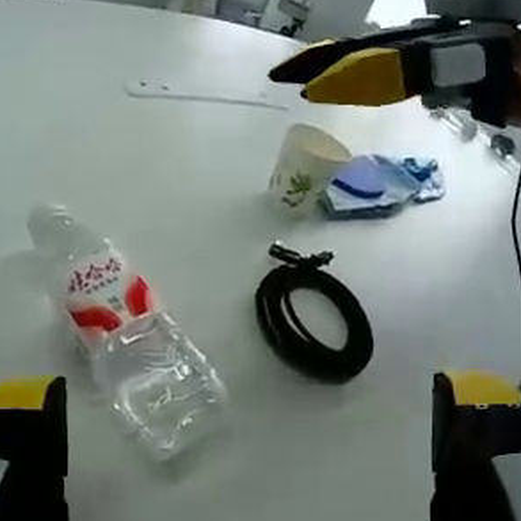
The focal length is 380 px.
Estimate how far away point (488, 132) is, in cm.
204.5
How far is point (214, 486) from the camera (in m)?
0.170
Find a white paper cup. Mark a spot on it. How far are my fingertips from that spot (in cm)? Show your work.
Where the fingertips would meet: at (242, 358), depth ~ 12.4 cm
White paper cup: at (312, 157), depth ~ 34.8 cm
Ahead = object depth - fingertip depth = 34.8 - 12.4 = 22.4 cm
Right of the fingertips ~ 6.1 cm
Down from the fingertips ~ -10.5 cm
Total distance = sqrt(ahead**2 + right**2 + down**2) = sqrt(22.4**2 + 6.1**2 + (-10.5)**2) = 25.5 cm
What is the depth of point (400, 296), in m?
0.367
